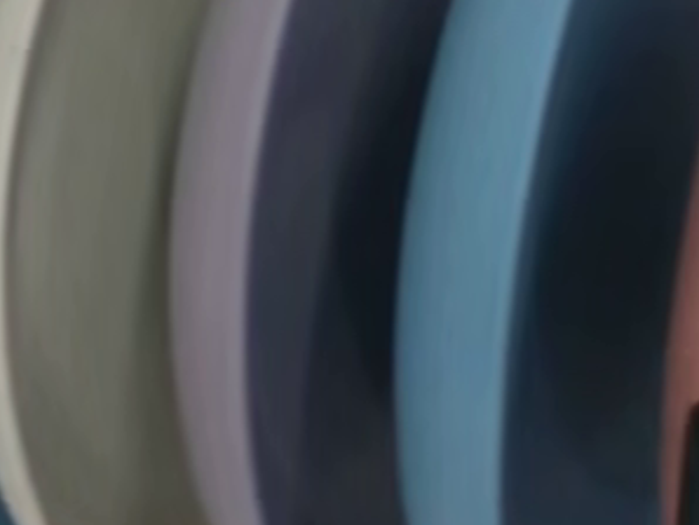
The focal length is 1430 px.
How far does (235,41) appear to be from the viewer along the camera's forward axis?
20.4 centimetres

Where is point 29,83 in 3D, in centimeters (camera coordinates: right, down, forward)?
(-4.8, -2.7, 21.6)

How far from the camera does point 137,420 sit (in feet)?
0.816

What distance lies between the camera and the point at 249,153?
7.81 inches

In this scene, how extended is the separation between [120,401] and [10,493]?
0.026 metres

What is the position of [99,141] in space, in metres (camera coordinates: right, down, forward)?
(-0.040, -0.020, 0.233)

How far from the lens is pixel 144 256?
0.245 metres

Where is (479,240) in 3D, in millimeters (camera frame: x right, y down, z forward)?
(16, -3, 179)

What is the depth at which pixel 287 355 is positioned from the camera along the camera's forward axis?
212 millimetres

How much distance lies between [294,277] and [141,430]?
0.180ft

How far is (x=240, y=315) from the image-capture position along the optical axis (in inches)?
7.93

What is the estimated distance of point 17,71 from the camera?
8.40 inches

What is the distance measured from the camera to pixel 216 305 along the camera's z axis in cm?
20.4

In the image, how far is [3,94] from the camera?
0.703 ft
